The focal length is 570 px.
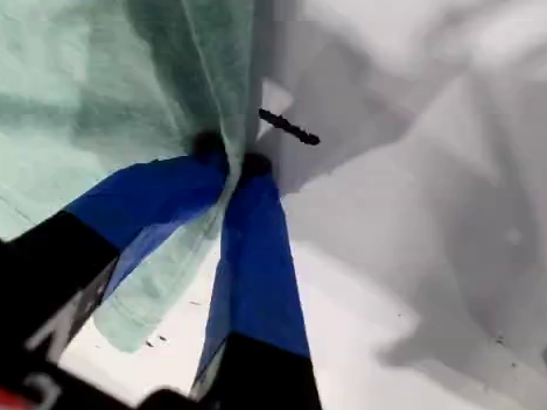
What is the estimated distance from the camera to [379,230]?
173mm

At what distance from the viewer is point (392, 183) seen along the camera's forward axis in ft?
0.542

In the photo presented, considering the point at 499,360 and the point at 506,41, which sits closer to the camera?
the point at 506,41

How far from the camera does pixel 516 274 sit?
0.168 metres

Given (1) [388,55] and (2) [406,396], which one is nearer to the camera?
(1) [388,55]

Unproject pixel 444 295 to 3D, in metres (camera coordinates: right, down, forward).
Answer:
(0.052, 0.027, 0.177)

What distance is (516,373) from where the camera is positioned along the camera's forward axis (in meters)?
0.182

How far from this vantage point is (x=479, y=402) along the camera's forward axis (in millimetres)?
192

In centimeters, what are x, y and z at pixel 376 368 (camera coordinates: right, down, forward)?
(3.5, 5.7, 20.0)

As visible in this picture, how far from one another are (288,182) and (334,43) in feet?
0.143

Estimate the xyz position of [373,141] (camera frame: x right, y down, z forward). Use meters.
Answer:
(0.027, -0.017, 0.160)

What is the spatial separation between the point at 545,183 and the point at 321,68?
6.4 cm

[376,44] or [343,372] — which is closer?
[376,44]

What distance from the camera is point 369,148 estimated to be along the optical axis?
0.531 ft

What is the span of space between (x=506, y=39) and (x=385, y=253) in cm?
6.8

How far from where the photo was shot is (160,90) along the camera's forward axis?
0.537ft

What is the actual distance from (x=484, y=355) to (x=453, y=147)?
71 millimetres

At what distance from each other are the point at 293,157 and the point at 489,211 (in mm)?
55

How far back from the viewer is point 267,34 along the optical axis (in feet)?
0.504

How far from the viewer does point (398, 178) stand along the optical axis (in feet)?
0.538

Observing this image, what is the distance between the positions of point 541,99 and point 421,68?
0.028 m
